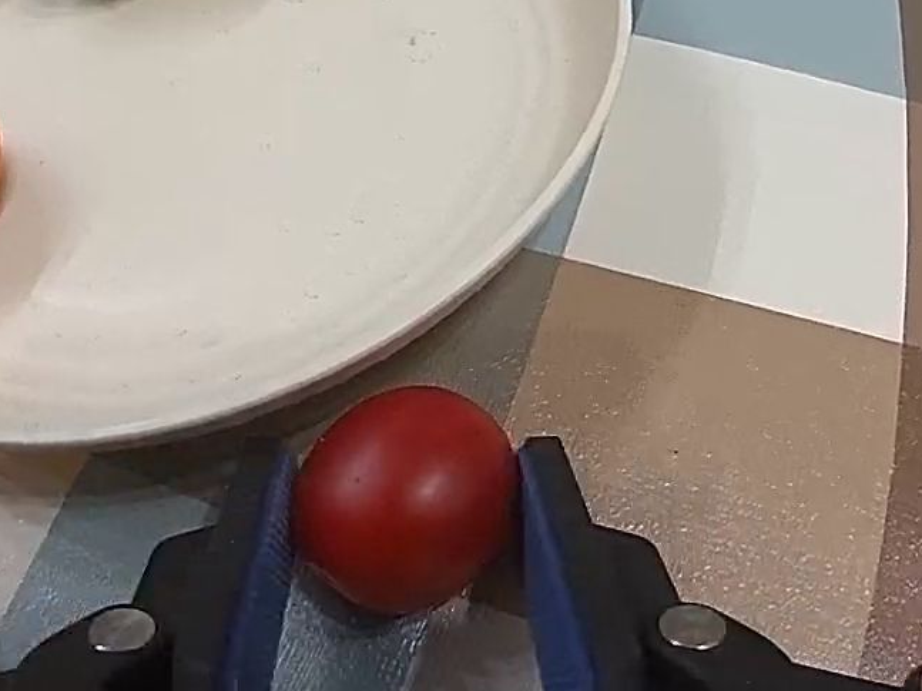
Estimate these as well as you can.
Which way should a virtual pan shift the view, right or left, so that the plate located at 275,150 drifts toward the edge? Right
Would shoving the plate located at 275,150 leftward bring it closer to the middle of the picture? No
